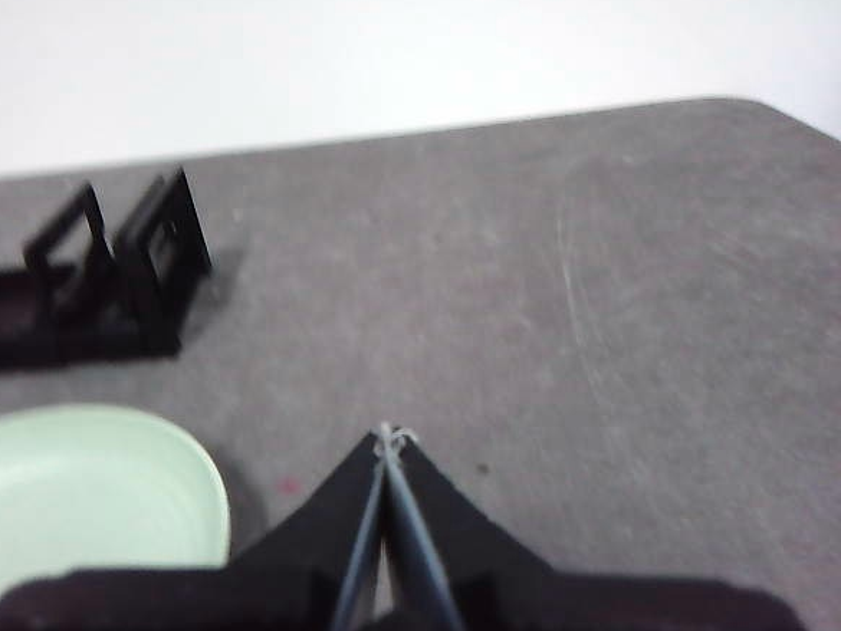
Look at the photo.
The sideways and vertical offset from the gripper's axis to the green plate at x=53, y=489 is 162 millimeters to the left and 116 millimeters down.
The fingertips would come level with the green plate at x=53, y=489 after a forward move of 147 millimeters.
